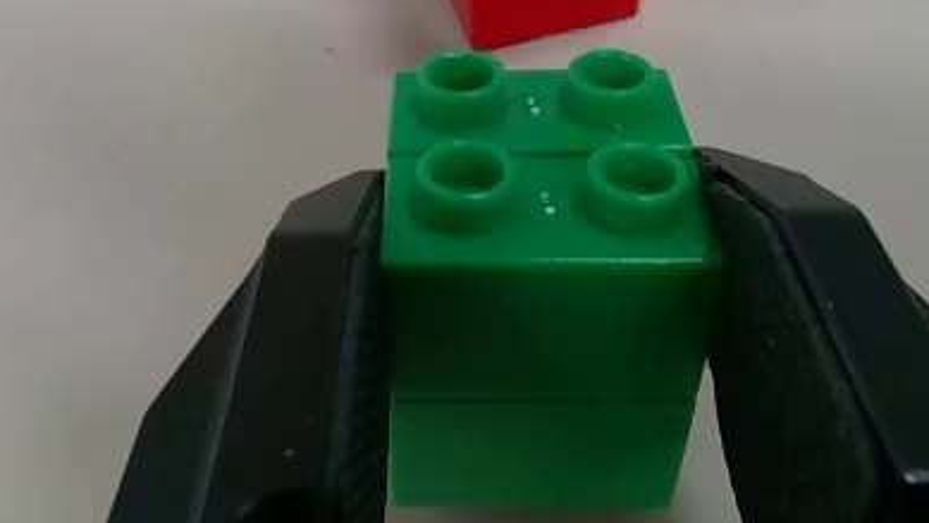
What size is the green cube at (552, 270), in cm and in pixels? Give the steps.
Actual size ≈ 4.7 cm
Edge pixels: (552, 70), (552, 507)
Size in the image = 507 − 70 = 437 px
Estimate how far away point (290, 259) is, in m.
0.073
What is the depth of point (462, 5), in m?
0.160
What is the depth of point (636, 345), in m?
0.088
